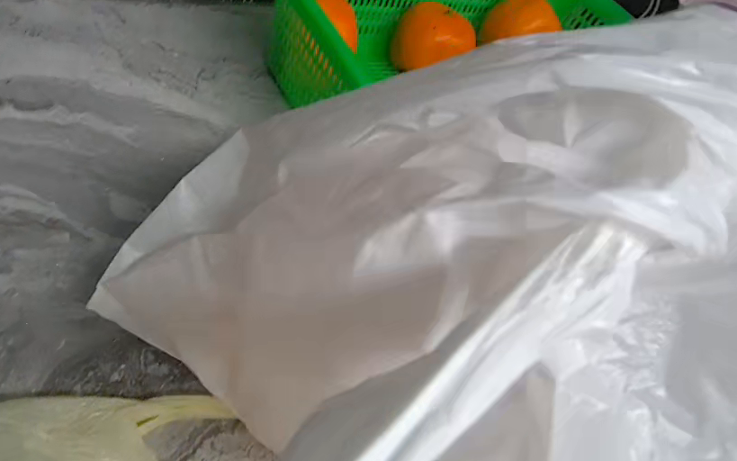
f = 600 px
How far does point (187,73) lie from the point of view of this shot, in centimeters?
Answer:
47 centimetres
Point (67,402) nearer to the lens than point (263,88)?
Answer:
yes
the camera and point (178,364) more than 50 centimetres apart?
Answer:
no
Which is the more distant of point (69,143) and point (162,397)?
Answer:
point (69,143)
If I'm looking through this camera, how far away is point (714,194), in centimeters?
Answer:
18 centimetres
